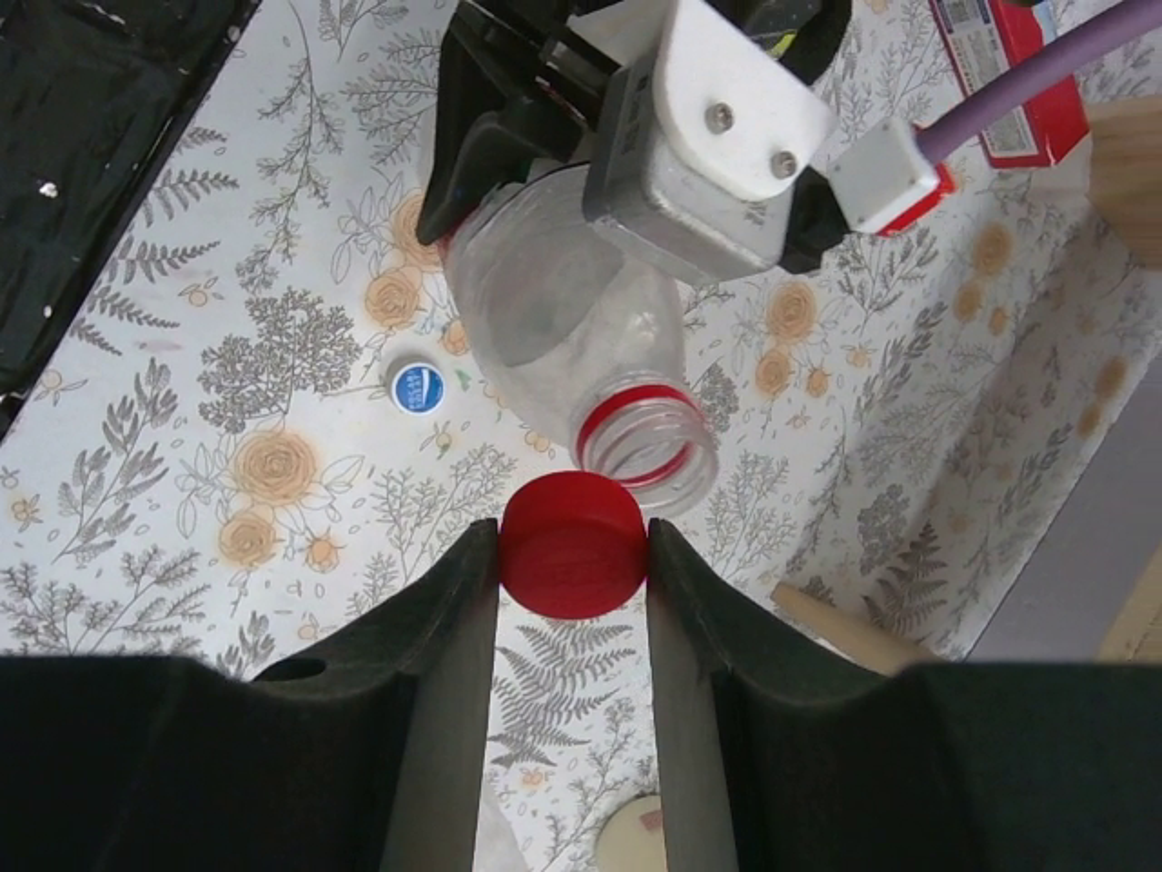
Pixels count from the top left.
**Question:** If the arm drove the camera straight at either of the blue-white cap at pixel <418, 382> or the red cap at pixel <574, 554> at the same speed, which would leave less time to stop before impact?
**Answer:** the red cap

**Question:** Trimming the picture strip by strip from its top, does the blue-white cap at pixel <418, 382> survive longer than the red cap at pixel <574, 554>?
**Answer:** no

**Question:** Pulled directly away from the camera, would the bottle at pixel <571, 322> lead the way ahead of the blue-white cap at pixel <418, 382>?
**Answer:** no

